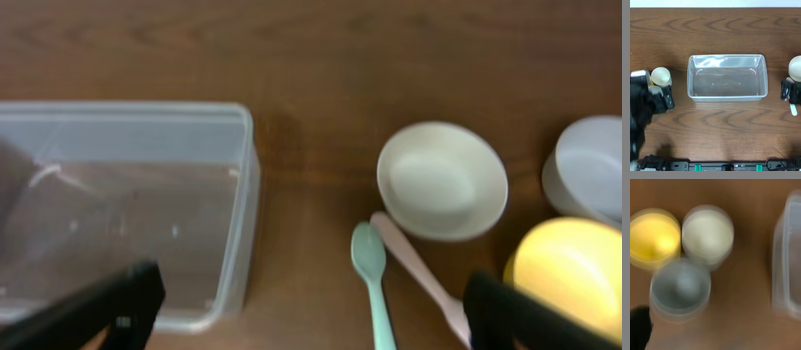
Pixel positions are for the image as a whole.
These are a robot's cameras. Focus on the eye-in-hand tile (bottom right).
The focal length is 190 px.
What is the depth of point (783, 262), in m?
0.280
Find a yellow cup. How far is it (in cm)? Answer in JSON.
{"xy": [652, 238], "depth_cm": 32.4}
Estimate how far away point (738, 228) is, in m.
0.379
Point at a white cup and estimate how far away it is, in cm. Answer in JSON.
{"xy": [708, 234], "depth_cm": 29.3}
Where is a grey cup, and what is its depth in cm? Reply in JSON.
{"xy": [680, 289], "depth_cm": 32.6}
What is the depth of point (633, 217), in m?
0.355
